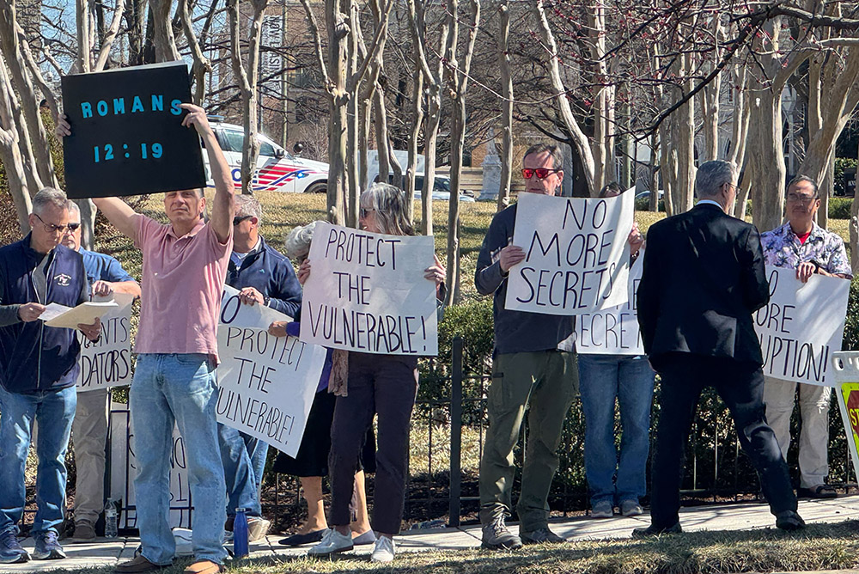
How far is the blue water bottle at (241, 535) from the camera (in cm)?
1136.4
